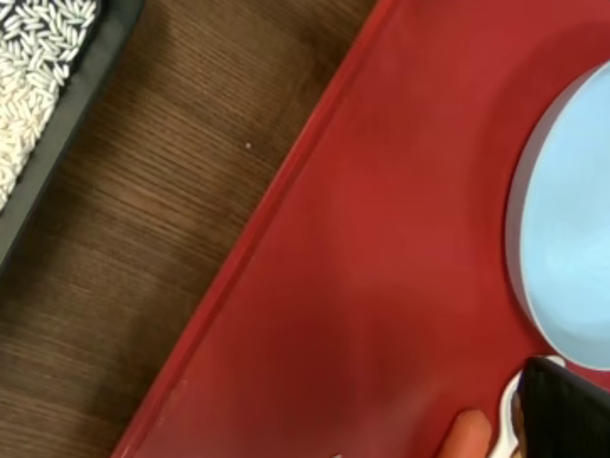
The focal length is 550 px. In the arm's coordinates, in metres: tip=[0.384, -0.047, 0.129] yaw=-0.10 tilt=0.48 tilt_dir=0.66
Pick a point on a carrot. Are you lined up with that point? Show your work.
Carrot: at (465, 445)
Where the gripper would land: (132, 229)
Offset right in the image: about 0.169 m
Offset up in the image: about -0.124 m
Image right, in the arm's axes = (cos(yaw), sin(yaw)) = (cos(-0.10), sin(-0.10)) = (0.995, -0.100)
Image up, in the arm's axes = (-sin(yaw), cos(yaw)) = (0.100, 0.995)
Move = offset right * image right + offset up * image up = 0.169 * (0.995, -0.100) + (-0.124) * (0.100, 0.995) = (0.156, -0.140) m
Target = tip + move = (0.384, -0.047) + (0.156, -0.140) = (0.540, -0.187) m
Distance to move = sqrt(0.156^2 + (-0.140)^2) = 0.210 m
Lined up (within 0.02 m)? 0.210 >= 0.02, so no
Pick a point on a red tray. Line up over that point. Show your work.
Red tray: at (361, 334)
Where the gripper would land: (132, 229)
Offset right in the image: about 0.110 m
Offset up in the image: about -0.059 m
Image right, in the arm's axes = (cos(yaw), sin(yaw)) = (cos(-0.10), sin(-0.10)) = (0.995, -0.100)
Image up, in the arm's axes = (-sin(yaw), cos(yaw)) = (0.100, 0.995)
Move = offset right * image right + offset up * image up = 0.110 * (0.995, -0.100) + (-0.059) * (0.100, 0.995) = (0.104, -0.070) m
Target = tip + move = (0.384, -0.047) + (0.104, -0.070) = (0.488, -0.117) m
Distance to move = sqrt(0.104^2 + (-0.070)^2) = 0.125 m
Lined up before the move (within 0.02 m)? 0.125 >= 0.02, so no
